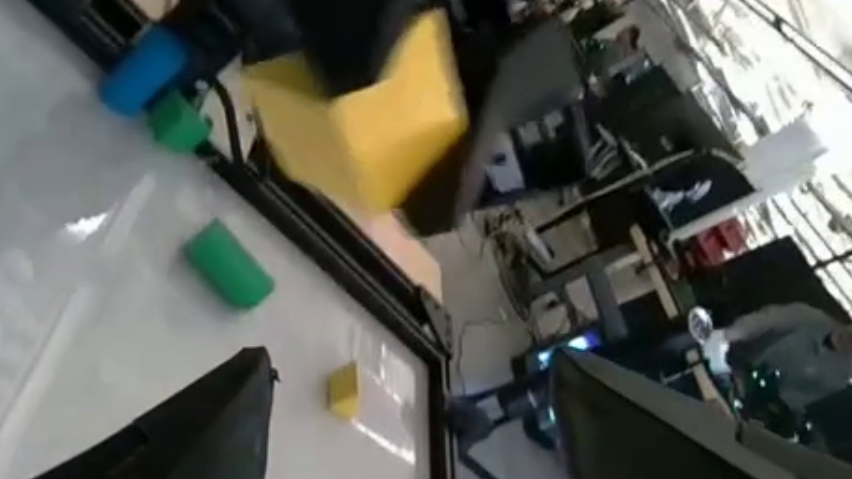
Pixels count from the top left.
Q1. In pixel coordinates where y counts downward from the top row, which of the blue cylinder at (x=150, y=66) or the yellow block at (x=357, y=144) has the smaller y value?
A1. the blue cylinder

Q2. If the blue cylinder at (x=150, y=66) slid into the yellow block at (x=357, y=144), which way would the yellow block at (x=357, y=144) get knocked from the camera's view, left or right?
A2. right

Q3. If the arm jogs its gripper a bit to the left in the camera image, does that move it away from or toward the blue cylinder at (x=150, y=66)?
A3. toward

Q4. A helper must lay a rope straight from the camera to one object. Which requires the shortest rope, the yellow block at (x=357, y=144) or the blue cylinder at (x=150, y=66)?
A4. the yellow block

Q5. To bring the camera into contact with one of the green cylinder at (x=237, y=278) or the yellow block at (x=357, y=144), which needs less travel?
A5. the yellow block

